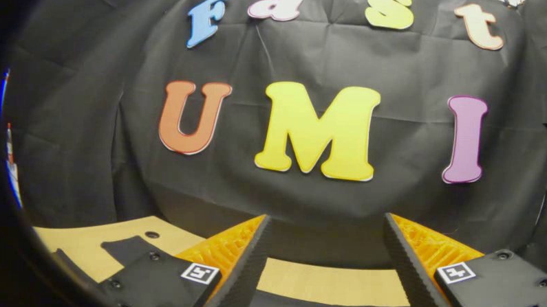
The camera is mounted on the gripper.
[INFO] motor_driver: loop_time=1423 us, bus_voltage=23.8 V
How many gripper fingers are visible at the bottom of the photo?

There are two gripper fingers.

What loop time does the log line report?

1423 us

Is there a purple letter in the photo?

Yes, there is a purple letter on the right side.

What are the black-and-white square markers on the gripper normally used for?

They are normally used to help a camera track the position of the parts they are attached to.

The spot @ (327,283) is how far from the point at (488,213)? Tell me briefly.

Best guess: 62.4 centimeters.

